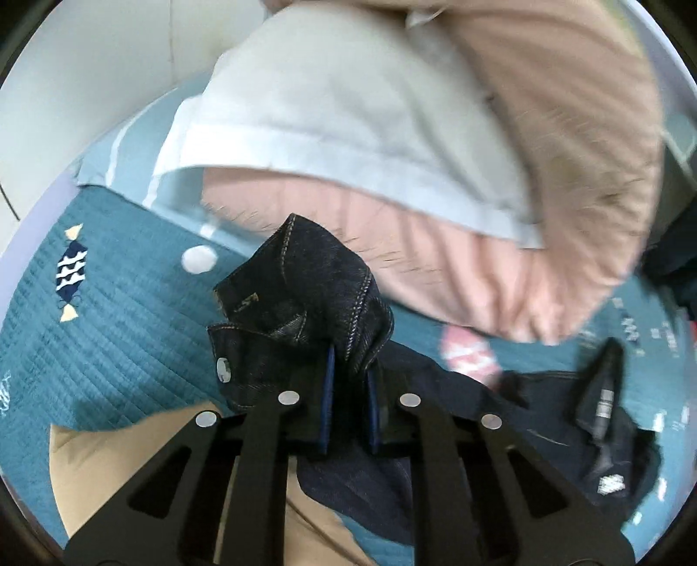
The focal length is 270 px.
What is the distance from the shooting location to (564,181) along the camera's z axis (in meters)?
0.159

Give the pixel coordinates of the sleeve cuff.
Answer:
(305, 288)

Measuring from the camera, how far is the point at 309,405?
0.242 feet

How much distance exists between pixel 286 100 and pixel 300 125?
0.074 ft

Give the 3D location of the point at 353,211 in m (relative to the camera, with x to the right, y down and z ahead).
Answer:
(0.004, -0.054, 0.202)

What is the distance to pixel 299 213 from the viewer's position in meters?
0.209

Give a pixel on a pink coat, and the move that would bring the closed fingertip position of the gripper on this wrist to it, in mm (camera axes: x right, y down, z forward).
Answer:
(436,261), offset (74, -51, 84)

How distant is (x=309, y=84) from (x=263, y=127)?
1.83 inches

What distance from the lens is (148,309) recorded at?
0.213 m

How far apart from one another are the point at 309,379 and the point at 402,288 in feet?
0.561

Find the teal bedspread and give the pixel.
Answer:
(109, 340)

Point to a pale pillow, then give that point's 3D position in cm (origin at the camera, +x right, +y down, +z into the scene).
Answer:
[349,131], at (0.1, -10.7, 16.9)

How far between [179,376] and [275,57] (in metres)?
0.278

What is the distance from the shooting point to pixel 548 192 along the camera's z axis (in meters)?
0.179

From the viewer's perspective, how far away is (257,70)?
0.149 meters

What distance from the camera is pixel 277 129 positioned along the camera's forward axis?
0.528 ft

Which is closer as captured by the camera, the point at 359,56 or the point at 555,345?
the point at 359,56

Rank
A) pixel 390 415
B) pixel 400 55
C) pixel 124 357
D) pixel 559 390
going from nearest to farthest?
pixel 390 415
pixel 400 55
pixel 124 357
pixel 559 390

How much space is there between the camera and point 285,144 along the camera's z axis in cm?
16.6

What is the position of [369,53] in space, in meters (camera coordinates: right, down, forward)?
(0.016, -0.169, 0.145)

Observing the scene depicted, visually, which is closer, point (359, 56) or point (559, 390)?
point (359, 56)
